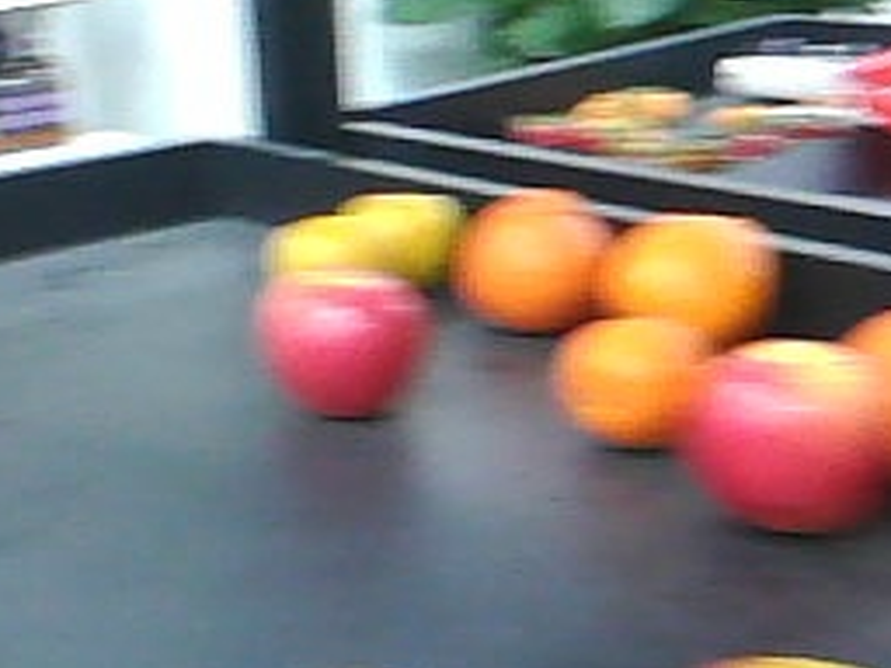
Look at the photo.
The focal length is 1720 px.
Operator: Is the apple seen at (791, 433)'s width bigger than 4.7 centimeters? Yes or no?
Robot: yes
